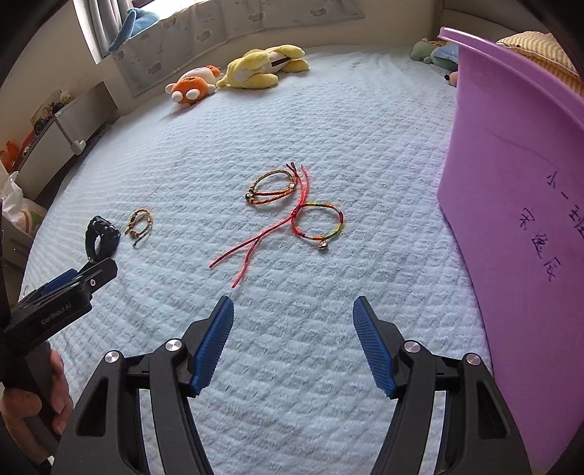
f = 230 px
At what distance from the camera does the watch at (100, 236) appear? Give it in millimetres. 227
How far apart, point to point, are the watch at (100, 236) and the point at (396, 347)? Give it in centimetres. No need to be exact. 35
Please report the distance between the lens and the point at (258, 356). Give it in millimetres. 159
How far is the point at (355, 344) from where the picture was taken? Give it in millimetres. 154
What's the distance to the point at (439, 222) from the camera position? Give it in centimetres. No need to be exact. 20
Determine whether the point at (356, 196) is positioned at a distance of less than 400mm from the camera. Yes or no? Yes.
